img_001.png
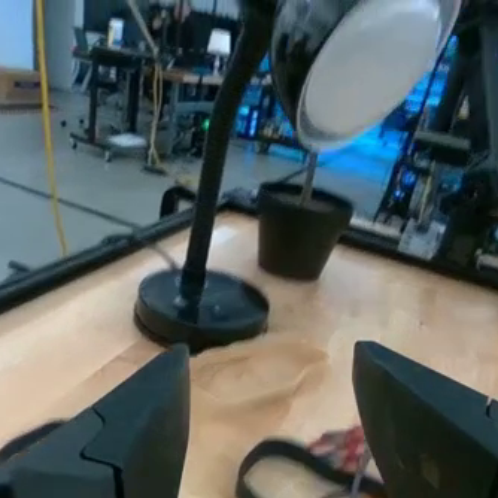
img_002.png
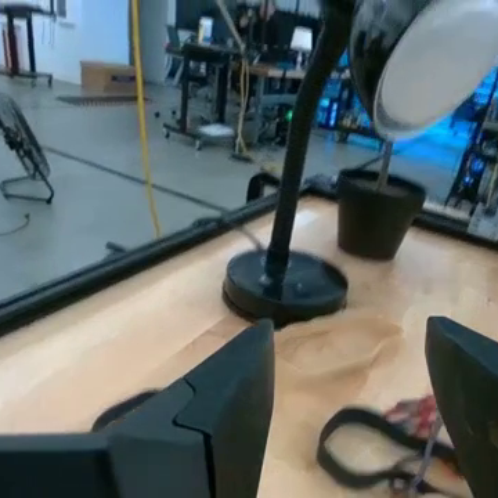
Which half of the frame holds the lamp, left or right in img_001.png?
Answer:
right
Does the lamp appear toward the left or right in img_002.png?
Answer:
right
